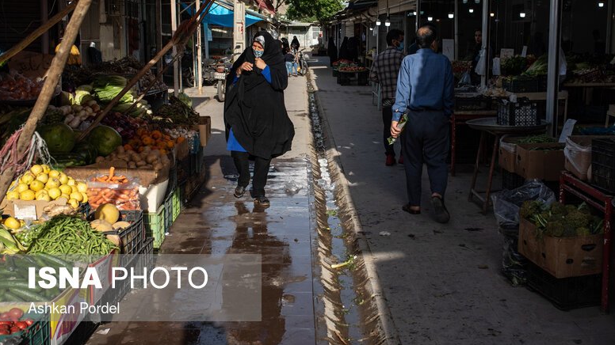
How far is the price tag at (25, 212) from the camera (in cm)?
468.0
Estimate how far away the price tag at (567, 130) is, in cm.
657.0
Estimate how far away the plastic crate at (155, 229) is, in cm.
570.3
